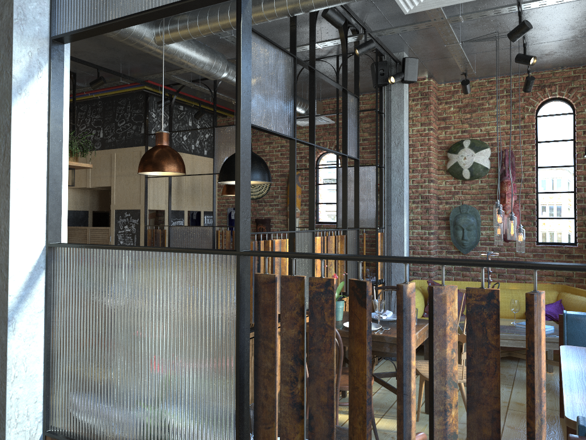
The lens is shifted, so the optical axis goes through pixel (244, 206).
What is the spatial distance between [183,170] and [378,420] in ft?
7.83

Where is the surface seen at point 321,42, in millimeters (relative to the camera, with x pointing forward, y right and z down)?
(4776, 723, -1554)

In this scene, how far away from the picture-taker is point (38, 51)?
1.60m

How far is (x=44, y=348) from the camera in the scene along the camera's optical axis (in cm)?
161

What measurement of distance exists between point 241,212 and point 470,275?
19.7 ft

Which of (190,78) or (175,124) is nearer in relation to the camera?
(190,78)

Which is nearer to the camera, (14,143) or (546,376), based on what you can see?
(14,143)

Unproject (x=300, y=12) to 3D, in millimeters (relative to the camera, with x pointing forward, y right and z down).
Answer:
(3468, 375, -1337)

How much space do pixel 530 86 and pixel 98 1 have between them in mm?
5335

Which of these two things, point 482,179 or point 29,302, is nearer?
point 29,302

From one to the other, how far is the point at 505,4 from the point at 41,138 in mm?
4140

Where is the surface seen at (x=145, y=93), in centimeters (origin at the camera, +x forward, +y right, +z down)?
(703, -139, -159)

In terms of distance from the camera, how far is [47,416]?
1.60m

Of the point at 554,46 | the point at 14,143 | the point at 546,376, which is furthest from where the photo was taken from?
the point at 554,46

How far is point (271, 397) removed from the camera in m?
1.20

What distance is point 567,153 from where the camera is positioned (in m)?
6.03

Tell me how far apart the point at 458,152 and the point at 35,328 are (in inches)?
236

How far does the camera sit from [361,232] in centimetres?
719

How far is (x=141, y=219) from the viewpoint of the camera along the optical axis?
6.99m

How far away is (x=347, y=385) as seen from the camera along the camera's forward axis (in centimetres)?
321

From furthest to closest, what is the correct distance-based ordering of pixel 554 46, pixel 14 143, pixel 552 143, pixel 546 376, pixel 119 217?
pixel 119 217 → pixel 552 143 → pixel 554 46 → pixel 546 376 → pixel 14 143

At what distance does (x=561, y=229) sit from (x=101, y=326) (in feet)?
20.3

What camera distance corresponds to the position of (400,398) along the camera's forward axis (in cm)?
102
